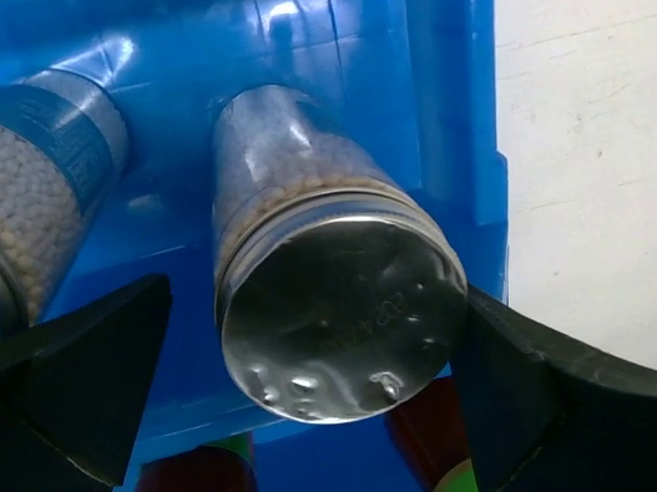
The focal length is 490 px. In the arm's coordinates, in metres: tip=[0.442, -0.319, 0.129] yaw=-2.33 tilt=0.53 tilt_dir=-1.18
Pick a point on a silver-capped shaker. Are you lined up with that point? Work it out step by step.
Silver-capped shaker: at (335, 290)
Where the gripper would land: (302, 287)
Offset right in the image ≈ 0.001 m
Offset up in the image ≈ 0.021 m
Image right, in the arm's axes = (cos(yaw), sin(yaw)) = (cos(-2.33), sin(-2.33)) = (-0.688, -0.725)
Image up, in the arm's axes = (-sin(yaw), cos(yaw)) = (0.725, -0.688)
Move = offset right · image right + offset up · image up = 0.001 · (-0.688, -0.725) + 0.021 · (0.725, -0.688) = (0.015, -0.015) m
Target = tip + move = (0.442, -0.319) + (0.015, -0.015) = (0.457, -0.334) m
Length of the move = √(0.015² + (-0.015)²) = 0.021 m
Lined up (within 0.02 m)? 0.021 ≥ 0.02, so no
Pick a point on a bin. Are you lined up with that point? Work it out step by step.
Bin: at (454, 54)
Where the gripper would land: (302, 287)
Offset right in the image ≈ 0.077 m
Offset up in the image ≈ 0.062 m
Image right, in the arm's axes = (cos(yaw), sin(yaw)) = (cos(-2.33), sin(-2.33)) = (-0.688, -0.725)
Image up, in the arm's axes = (-sin(yaw), cos(yaw)) = (0.725, -0.688)
Move = offset right · image right + offset up · image up = 0.077 · (-0.688, -0.725) + 0.062 · (0.725, -0.688) = (-0.008, -0.098) m
Target = tip + move = (0.442, -0.319) + (-0.008, -0.098) = (0.434, -0.417) m
Length of the move = √((-0.008)² + (-0.098)²) = 0.098 m
Lined up (within 0.02 m)? 0.098 ≥ 0.02, so no
